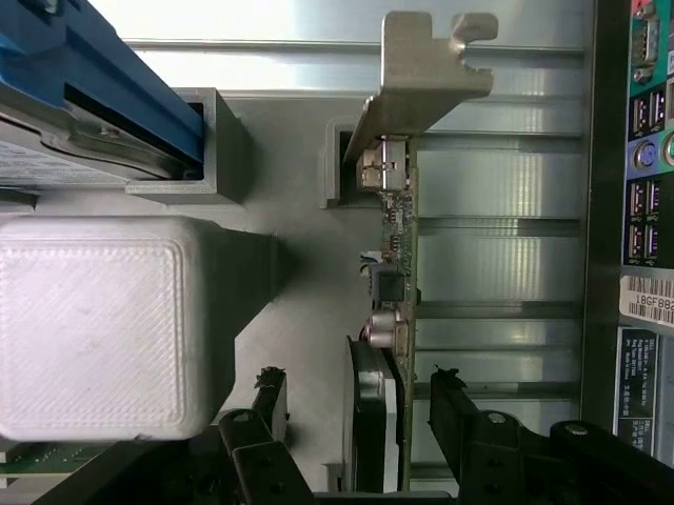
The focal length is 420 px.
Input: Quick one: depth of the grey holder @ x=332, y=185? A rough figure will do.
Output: I'd estimate 0.15 m.
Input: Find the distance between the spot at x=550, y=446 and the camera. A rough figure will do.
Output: About 0.09 m from the camera.
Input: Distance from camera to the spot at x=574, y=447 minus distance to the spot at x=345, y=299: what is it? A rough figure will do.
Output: -0.10 m.
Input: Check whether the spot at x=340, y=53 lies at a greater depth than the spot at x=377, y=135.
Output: yes
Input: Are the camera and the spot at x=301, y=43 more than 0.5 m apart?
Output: no
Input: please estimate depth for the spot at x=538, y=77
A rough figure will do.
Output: Close to 0.19 m.
